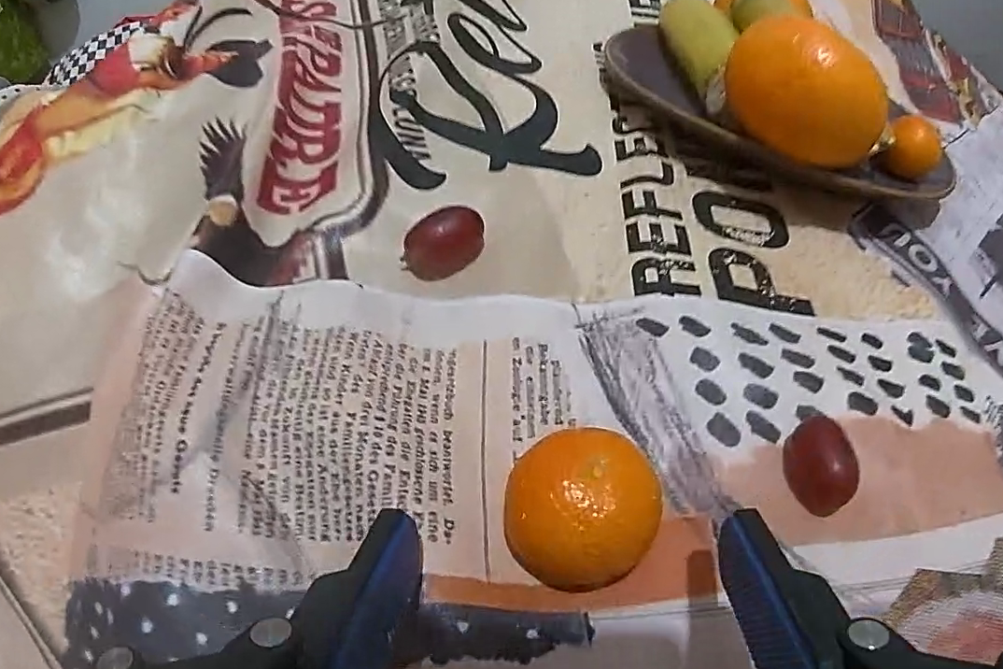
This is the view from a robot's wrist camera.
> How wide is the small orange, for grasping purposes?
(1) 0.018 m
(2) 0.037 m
(2)
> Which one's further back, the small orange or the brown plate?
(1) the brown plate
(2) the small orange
(1)
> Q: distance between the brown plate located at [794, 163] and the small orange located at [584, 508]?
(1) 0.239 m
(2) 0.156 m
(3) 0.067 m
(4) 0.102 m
(2)
